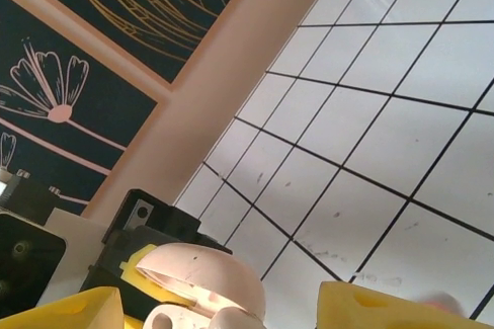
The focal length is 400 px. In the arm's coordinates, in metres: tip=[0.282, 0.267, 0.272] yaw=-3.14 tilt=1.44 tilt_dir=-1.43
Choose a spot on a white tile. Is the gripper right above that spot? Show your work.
White tile: pixel (410, 132)
Where the gripper would land: below the picture
Gap right in the picture: about 0.034 m
Gap up in the picture: about 0.287 m
Picture right, in the arm's axes = (cos(yaw), sin(yaw)) = (cos(-3.14), sin(-3.14)) = (-1.000, -0.002)
Picture up, in the arm's axes = (-sin(yaw), cos(yaw)) = (0.002, -1.000)
Move = gap right * picture right + gap up * picture up = 0.034 * (-1.000, -0.002) + 0.287 * (0.002, -1.000) = (-0.033, -0.287) m
Goal = tip + move = (0.282, 0.267) + (-0.033, -0.287) = (0.249, -0.020) m
Distance to move = sqrt((-0.033)^2 + (-0.287)^2) = 0.289 m
Lined up (within 0.02 m)? 0.289 >= 0.02, so no
